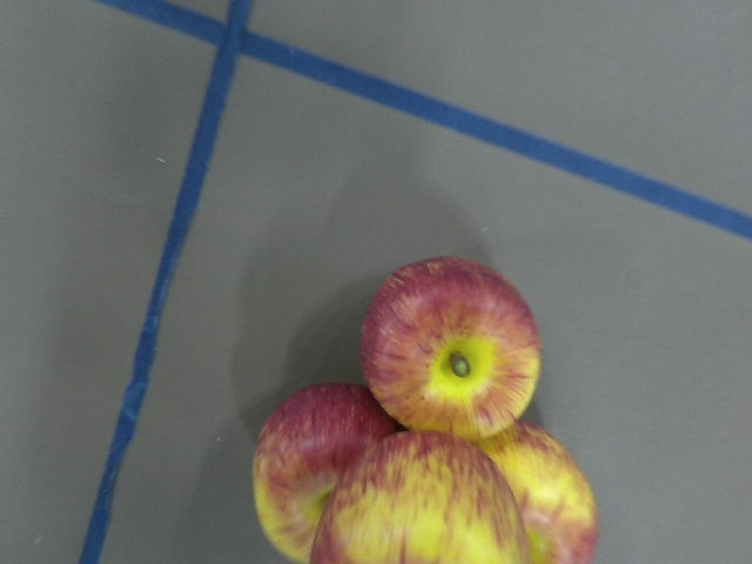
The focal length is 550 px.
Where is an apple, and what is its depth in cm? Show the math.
Position in the image: (450, 341)
Endpoints: (360, 331), (539, 360)
Apparent size = √((539 − 360)² + (360 − 331)²) = 181 px
True size ≈ 6.6 cm
Distance from the camera = focal length × true size ÷ apparent size = 550 × 6.6 ÷ 181 = 20.1 cm
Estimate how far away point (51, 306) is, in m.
0.251
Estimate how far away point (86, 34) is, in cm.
23.1
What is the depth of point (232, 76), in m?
0.234
